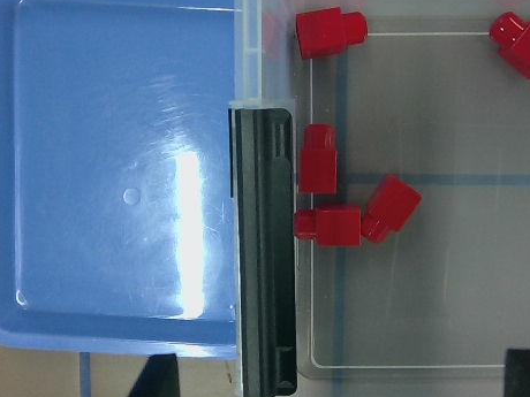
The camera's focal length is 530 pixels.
Question: Check whether the black clip bar @ (265, 251) lies right of the TCP.
Answer: No

Question: how far do the fingers have to go forward to get to the black clip bar @ (265, 251)
Answer: 14.5 centimeters

